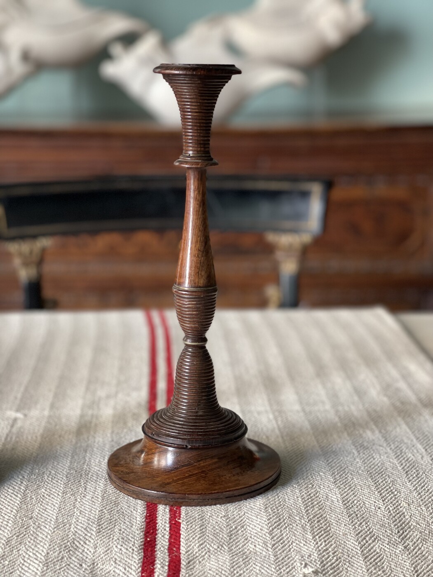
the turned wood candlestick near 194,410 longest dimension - 27.9cm
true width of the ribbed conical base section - 6.5cm
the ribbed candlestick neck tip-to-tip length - 6.4cm
